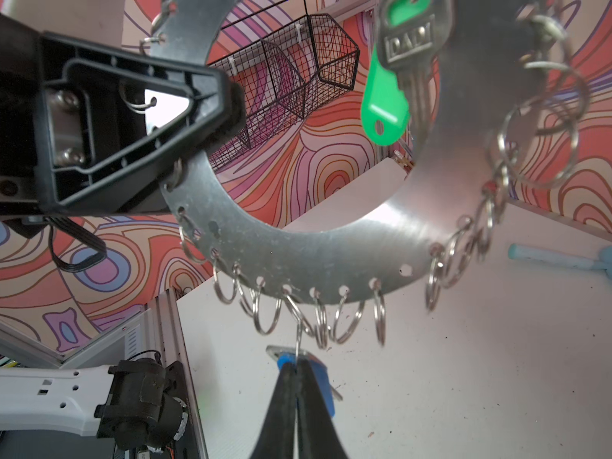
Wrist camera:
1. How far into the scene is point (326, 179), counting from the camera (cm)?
Approximately 77.2 cm.
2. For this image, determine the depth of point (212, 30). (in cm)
Approximately 8.9 cm.
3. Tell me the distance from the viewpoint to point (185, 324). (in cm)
Approximately 55.8 cm.
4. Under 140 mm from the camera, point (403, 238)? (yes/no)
Yes.
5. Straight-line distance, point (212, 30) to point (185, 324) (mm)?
Approximately 587 mm.
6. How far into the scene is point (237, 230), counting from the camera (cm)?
Approximately 9.4 cm.
